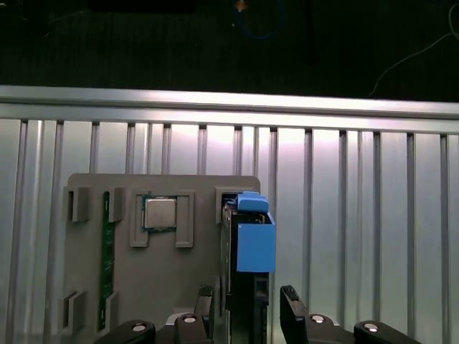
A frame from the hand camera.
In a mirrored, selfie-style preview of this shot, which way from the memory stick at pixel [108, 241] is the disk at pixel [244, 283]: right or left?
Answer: Left
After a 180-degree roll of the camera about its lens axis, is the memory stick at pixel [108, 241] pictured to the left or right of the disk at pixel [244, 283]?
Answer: Right
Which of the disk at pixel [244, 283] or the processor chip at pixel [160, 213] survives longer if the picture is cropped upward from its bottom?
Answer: The processor chip
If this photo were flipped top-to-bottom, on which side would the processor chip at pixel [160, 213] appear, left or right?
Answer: Left
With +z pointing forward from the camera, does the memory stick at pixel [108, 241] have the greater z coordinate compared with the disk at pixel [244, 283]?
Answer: Yes
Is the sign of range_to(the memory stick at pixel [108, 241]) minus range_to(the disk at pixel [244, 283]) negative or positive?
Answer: Positive
